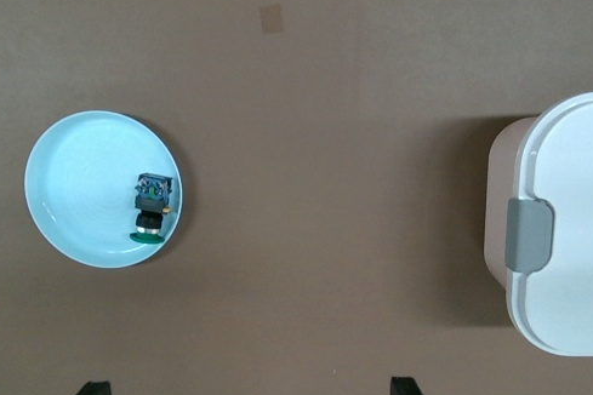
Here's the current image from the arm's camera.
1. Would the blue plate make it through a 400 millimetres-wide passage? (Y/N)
Y.
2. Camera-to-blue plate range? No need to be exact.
Approximately 554 millimetres.
